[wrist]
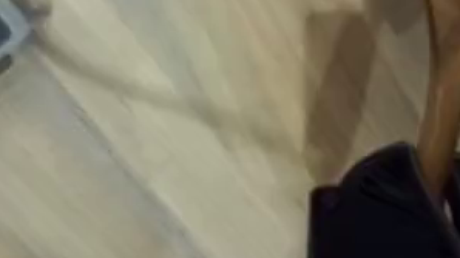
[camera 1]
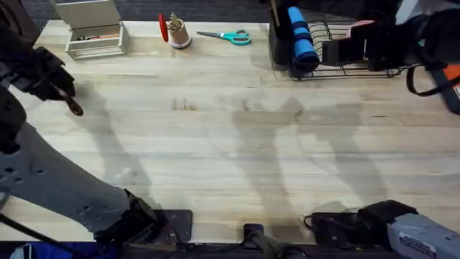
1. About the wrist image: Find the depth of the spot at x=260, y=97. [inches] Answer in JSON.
{"result_in": 10.7}
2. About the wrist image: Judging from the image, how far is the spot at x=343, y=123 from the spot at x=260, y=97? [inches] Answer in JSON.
{"result_in": 1.7}
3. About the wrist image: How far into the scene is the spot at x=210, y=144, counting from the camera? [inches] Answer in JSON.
{"result_in": 11.3}
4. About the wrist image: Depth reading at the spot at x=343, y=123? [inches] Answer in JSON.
{"result_in": 10.6}
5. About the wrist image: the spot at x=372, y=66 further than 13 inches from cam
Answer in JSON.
{"result": false}
